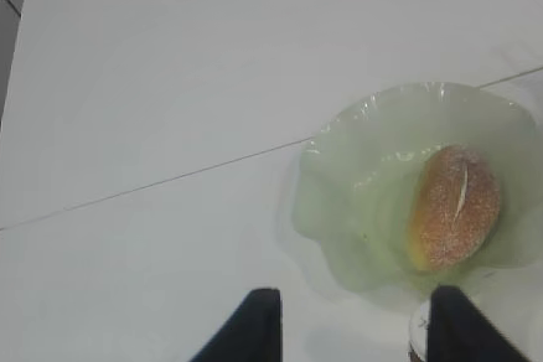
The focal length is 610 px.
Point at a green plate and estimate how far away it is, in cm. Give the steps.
Pixel: (361, 165)
Edge pixels: (428, 292), (432, 82)
Apparent size = sqrt((432 - 428)^2 + (292 - 82)^2) = 210 px
Physical size ≈ 19.1 cm
Distance from the camera = focal length * physical size / apparent size = 610 * 19.1 / 210 = 55.5 cm
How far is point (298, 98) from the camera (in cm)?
65.6
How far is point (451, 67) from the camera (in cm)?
63.8
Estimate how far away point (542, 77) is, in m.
0.605
